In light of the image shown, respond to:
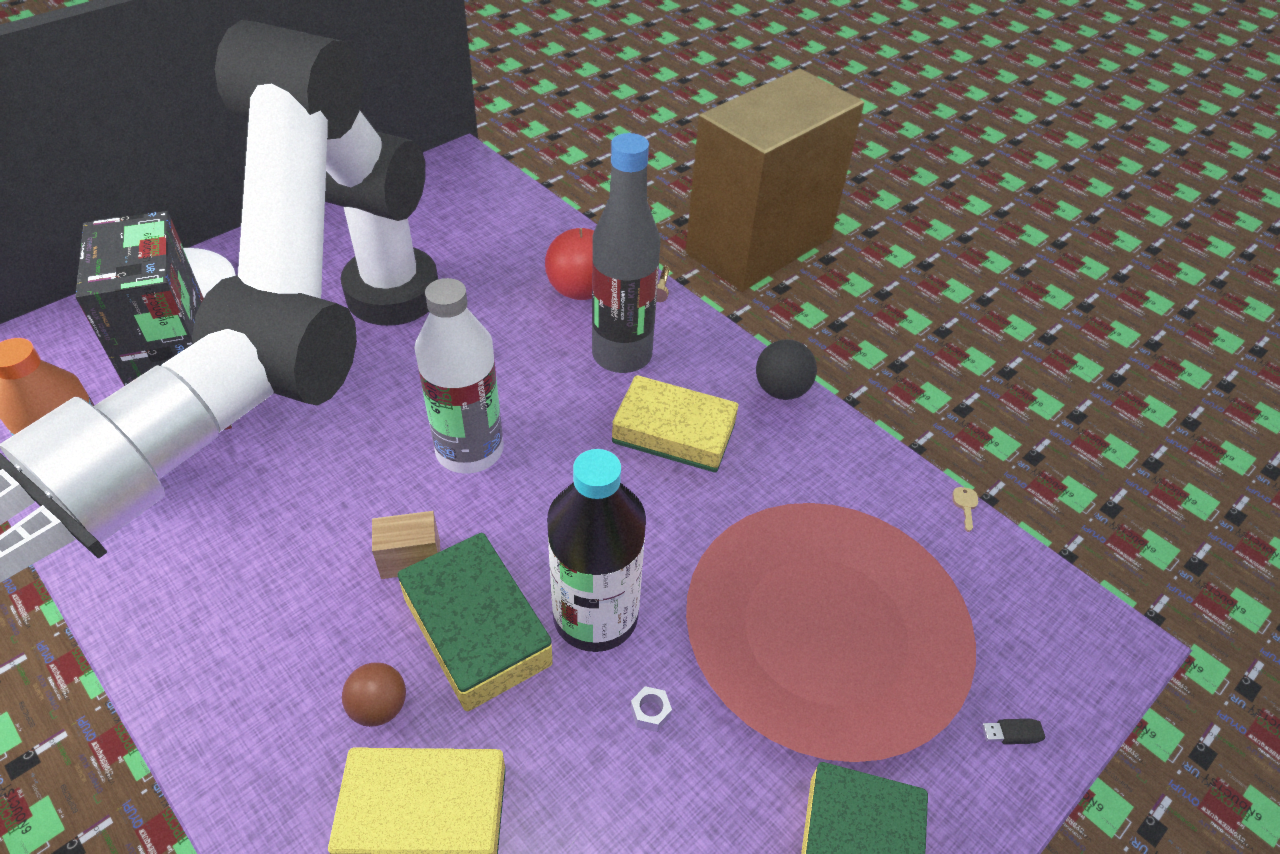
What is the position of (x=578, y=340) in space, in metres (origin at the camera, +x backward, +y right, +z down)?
(-0.910, -0.062, -0.087)

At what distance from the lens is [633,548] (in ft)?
1.974

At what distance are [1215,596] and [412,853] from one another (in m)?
1.453

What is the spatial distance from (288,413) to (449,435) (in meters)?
0.179

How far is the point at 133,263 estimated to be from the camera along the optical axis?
2.299ft

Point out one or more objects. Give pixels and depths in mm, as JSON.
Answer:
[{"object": "block", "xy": [403, 541], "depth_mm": 696}, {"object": "nut", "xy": [654, 698], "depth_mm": 656}]

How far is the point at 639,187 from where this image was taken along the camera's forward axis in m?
0.746

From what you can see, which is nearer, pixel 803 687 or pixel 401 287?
pixel 803 687

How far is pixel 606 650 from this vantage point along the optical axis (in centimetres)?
68.7

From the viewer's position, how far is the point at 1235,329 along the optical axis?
196.4cm

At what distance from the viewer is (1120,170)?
93.06 inches

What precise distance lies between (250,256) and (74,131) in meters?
0.366

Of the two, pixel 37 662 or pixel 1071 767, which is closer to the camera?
pixel 1071 767

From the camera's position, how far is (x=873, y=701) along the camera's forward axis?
663mm

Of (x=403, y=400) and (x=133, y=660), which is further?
(x=403, y=400)

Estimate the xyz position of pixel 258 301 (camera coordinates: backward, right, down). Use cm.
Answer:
(-60.3, -25.3, -8.3)

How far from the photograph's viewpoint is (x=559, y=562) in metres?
0.612

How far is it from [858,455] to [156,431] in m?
0.563
